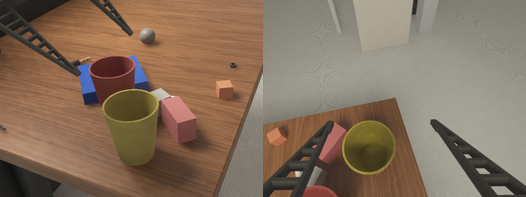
fingertip offset to the block at (333, 144)	80 millimeters to the left, then 105 millimeters down, then 104 millimeters forward
